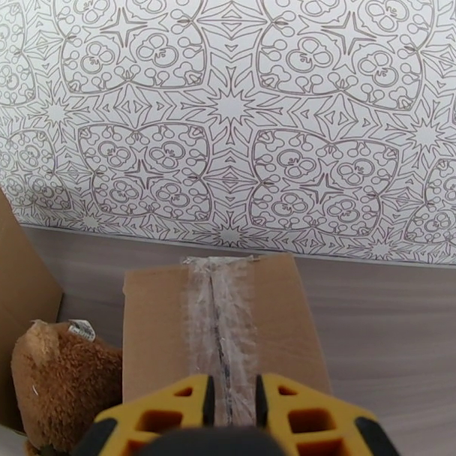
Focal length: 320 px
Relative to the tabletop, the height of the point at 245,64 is 27 centimetres.
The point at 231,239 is 0 centimetres above the tabletop.
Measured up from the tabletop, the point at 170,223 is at 2 centimetres.
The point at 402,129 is 21 centimetres above the tabletop.
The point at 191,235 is 0 centimetres above the tabletop.
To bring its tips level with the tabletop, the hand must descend 26 centimetres.
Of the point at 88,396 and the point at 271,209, the point at 271,209 is lower.
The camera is 36 centimetres above the tabletop.
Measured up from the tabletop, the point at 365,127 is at 21 centimetres.
